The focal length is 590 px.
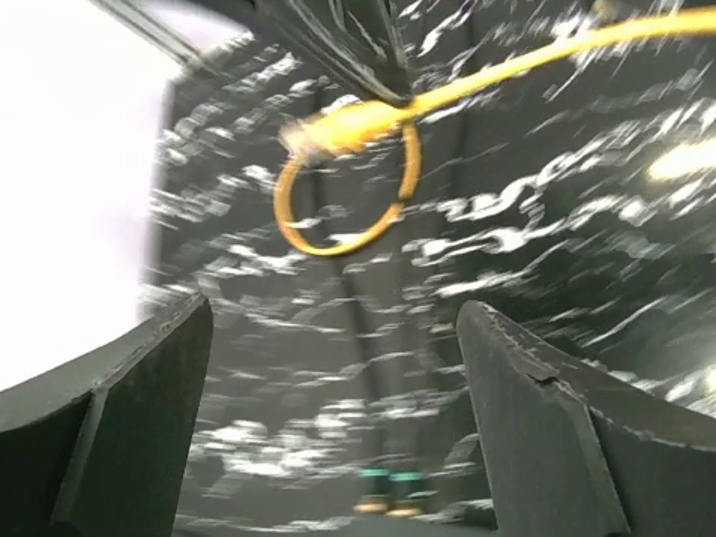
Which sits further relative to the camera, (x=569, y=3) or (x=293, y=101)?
(x=293, y=101)

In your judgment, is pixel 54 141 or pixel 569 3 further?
pixel 54 141

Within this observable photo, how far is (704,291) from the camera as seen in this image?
1.404 ft

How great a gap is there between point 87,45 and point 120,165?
0.182 m

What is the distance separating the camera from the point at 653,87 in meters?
0.489

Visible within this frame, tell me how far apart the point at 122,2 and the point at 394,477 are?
783 millimetres

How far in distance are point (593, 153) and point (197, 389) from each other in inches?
17.90

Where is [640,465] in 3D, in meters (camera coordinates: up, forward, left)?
(-0.022, 0.066, -0.031)

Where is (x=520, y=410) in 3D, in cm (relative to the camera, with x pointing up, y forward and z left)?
(-2.6, 10.8, -3.0)

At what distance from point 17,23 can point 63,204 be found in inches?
9.74

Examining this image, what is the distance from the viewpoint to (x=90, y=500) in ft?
0.268

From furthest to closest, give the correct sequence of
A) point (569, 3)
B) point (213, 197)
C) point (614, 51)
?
1. point (213, 197)
2. point (569, 3)
3. point (614, 51)

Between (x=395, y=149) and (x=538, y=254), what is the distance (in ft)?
0.670

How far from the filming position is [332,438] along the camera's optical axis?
57.0 cm

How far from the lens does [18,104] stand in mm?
714

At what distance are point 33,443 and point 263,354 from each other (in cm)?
59.5

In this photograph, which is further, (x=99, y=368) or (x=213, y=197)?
(x=213, y=197)

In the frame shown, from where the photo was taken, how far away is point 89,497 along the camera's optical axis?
82 millimetres

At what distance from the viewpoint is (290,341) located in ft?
2.085

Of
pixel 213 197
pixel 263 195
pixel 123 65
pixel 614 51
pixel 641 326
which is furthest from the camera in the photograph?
pixel 123 65

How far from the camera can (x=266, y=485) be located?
0.600 m

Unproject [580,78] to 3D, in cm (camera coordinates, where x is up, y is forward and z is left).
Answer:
(17.3, 52.9, -20.3)

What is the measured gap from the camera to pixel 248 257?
0.713 meters
